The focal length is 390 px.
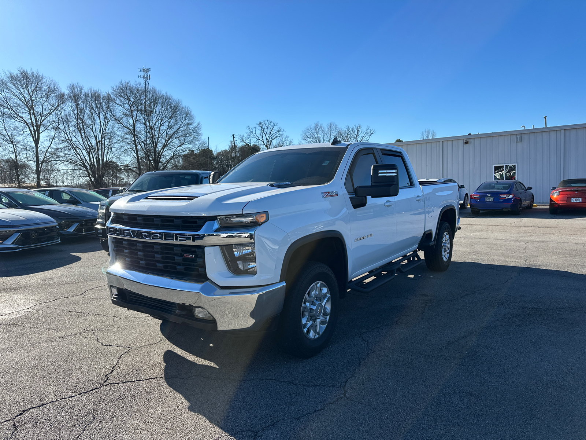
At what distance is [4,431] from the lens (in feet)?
8.17

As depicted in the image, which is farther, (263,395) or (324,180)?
(324,180)

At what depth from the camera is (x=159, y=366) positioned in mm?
3359

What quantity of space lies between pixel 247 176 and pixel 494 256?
5818 mm

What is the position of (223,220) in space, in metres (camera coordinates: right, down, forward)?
(-0.51, 0.00, 2.90)

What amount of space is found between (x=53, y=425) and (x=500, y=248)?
876 cm

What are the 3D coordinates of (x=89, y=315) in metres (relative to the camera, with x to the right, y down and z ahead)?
(-2.41, 1.13, 4.61)

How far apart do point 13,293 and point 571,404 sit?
6.66m

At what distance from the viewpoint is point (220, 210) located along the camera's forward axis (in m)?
2.89

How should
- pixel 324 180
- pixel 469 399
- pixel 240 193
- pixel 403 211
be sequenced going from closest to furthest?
pixel 469 399, pixel 240 193, pixel 324 180, pixel 403 211

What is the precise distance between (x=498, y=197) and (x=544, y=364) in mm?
14480

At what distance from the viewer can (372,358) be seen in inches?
136

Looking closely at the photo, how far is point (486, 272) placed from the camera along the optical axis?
6.55m

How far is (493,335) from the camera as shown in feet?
12.7

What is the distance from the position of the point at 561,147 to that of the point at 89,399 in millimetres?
24885

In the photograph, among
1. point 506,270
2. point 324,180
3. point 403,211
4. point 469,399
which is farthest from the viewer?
point 506,270

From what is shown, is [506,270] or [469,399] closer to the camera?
[469,399]

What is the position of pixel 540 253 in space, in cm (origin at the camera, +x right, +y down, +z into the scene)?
(511, 68, 805)

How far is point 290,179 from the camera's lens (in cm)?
409

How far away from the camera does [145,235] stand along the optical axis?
3209 millimetres

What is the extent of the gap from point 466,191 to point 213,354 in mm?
23646

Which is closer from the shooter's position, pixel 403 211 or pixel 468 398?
pixel 468 398

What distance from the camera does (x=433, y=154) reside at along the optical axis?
993 inches
